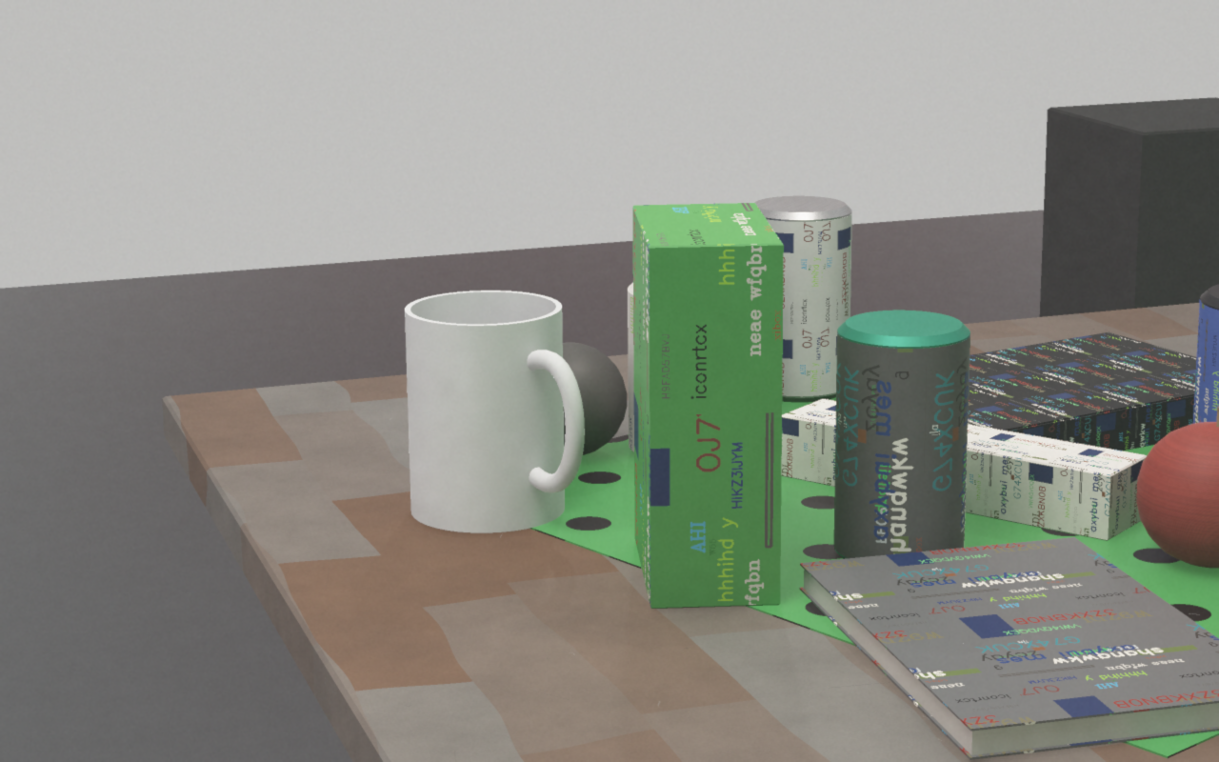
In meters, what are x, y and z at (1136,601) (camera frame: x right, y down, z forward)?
(0.246, 0.103, 1.117)

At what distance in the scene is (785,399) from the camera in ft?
4.974

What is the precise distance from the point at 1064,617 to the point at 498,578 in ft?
0.930

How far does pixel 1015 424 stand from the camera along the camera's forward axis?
1366mm

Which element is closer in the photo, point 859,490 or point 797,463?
point 859,490

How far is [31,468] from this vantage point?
13.638 ft

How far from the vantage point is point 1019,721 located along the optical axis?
0.980 metres

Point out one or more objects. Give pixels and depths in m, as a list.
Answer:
- can (901, 433): 1.176 m
- mug (489, 411): 1.251 m

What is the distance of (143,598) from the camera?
3505 mm

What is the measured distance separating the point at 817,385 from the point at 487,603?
40.9cm

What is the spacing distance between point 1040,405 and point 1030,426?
0.143 ft

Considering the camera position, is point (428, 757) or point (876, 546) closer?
point (428, 757)

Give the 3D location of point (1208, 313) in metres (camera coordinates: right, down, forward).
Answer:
(0.325, -0.036, 1.301)

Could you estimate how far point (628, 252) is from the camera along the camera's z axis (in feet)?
19.389

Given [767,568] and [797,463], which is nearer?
[767,568]

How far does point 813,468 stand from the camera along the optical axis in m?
1.347

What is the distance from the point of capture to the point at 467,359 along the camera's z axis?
4.083ft

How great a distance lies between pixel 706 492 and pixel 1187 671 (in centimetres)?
24.0
